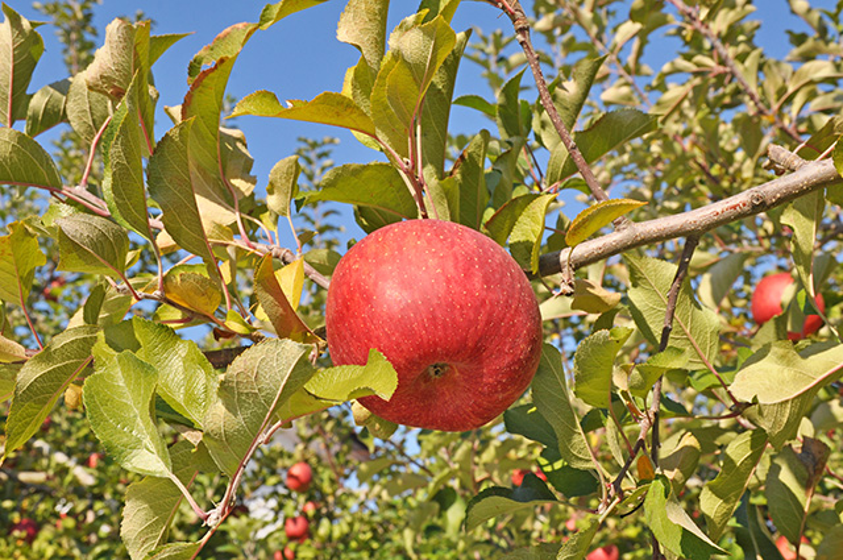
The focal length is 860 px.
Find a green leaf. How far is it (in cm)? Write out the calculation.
Pixel: (127, 164)
Edge pixels: (128, 228), (138, 70)
Apparent size = √((138 - 128)² + (228 - 70)²) = 158 px
Real size ≈ 6.1 cm
Depth = focal length · real size / apparent size = 860 · 6.1 / 158 = 33.2 cm
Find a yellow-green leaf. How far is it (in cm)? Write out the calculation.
Pixel: (598, 219)
Edge pixels: (565, 237), (644, 202)
Apparent size = √((644 - 565)² + (237 - 202)²) = 86 px
Real size ≈ 3.6 cm
Depth = focal length · real size / apparent size = 860 · 3.6 / 86 = 36.0 cm
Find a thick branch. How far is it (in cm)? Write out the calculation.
Pixel: (694, 218)
Edge pixels: (539, 270), (837, 173)
Apparent size = √((837 - 539)² + (270 - 173)²) = 313 px
Real size ≈ 13.5 cm
Depth = focal length · real size / apparent size = 860 · 13.5 / 313 = 37.1 cm
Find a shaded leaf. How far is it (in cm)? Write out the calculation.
Pixel: (125, 411)
Edge pixels: (102, 343), (148, 473)
Apparent size = √((148 - 102)² + (473 - 343)²) = 138 px
Real size ≈ 4.9 cm
Depth = focal length · real size / apparent size = 860 · 4.9 / 138 = 30.5 cm
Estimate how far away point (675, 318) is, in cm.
41.9
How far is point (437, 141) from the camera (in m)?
0.408
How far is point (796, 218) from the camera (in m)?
0.419
